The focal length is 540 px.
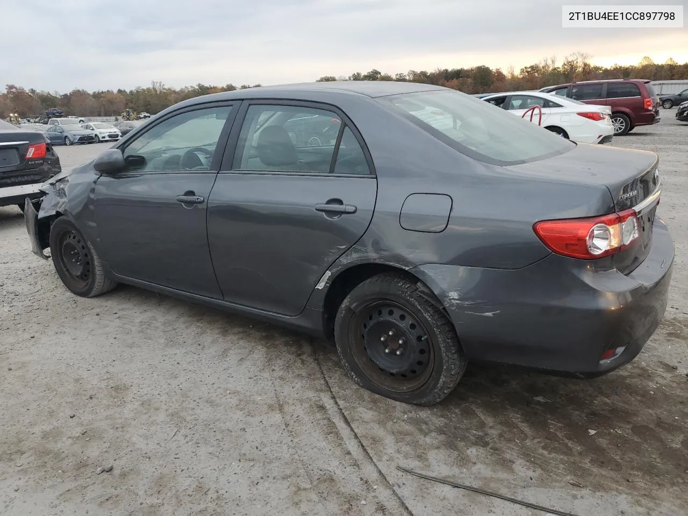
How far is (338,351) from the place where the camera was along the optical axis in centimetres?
296

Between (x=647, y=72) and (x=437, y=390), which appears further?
(x=647, y=72)

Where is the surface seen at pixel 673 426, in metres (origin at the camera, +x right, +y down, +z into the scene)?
(1.57, 0.80, 2.55)

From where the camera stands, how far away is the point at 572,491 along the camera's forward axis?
7.11 ft

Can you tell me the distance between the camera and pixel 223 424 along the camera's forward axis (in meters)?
2.72

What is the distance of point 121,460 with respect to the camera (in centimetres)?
248

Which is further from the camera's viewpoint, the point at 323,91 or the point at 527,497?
the point at 323,91

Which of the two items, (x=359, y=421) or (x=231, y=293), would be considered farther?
(x=231, y=293)

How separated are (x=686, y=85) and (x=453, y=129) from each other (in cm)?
5226

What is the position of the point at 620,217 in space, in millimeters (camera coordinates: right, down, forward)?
(1132, -164, 2197)

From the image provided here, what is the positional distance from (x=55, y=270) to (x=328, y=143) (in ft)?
12.2

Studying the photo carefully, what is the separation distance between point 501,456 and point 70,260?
3734 millimetres

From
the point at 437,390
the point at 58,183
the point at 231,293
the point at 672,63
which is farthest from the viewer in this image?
the point at 672,63

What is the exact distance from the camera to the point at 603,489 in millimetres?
2166

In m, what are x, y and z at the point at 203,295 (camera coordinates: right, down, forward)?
(-0.92, 0.25, 3.52)

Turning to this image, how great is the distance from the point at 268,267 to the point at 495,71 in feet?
185

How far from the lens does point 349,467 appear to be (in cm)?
237

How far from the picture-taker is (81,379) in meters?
3.20

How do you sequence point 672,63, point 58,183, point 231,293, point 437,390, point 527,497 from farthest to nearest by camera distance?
1. point 672,63
2. point 58,183
3. point 231,293
4. point 437,390
5. point 527,497

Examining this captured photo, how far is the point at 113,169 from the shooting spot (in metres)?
3.77

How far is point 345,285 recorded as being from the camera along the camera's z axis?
2939 mm

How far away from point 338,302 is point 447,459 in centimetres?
102

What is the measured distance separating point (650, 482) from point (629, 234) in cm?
102
